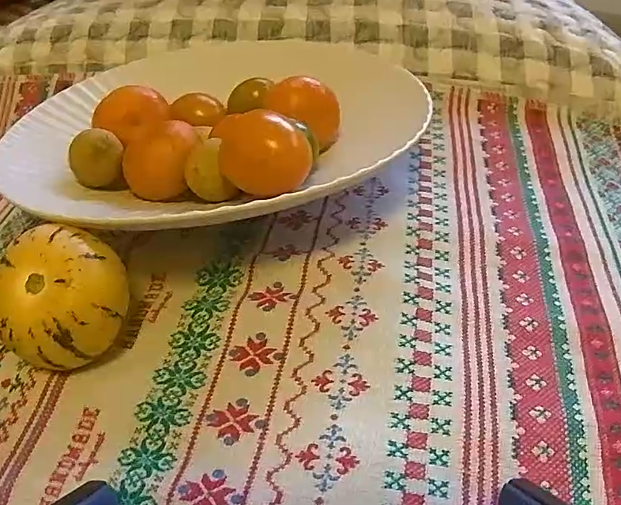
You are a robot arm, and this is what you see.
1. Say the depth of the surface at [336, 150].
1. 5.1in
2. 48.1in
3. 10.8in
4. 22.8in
3
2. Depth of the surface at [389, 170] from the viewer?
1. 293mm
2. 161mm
1
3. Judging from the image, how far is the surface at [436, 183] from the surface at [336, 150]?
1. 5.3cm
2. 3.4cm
1
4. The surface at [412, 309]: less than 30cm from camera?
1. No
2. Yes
2
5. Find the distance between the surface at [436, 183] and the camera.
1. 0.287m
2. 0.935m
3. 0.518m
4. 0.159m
1
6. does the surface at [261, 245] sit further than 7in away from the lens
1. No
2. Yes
2
